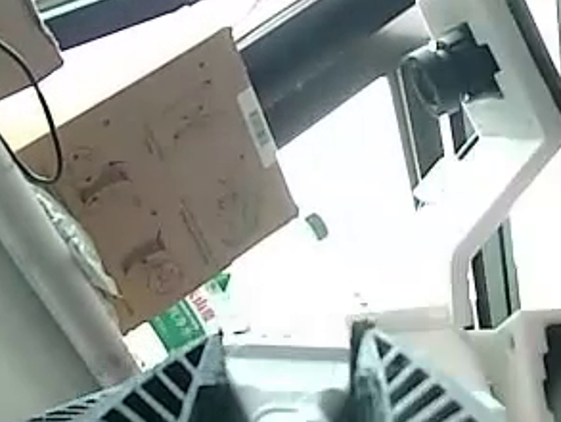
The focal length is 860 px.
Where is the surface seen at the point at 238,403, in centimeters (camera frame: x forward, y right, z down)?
(12.6, -0.6, 2.8)

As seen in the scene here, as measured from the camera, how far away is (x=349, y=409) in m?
0.13

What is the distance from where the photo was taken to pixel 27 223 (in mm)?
566

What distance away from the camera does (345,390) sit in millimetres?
127

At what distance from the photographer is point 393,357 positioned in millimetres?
120

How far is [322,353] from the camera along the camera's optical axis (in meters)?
0.13

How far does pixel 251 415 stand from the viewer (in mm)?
124

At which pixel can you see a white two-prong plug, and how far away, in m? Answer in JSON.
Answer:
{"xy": [288, 417], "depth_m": 0.122}

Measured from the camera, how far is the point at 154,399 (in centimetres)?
11.2

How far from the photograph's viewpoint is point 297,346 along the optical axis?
0.13 metres
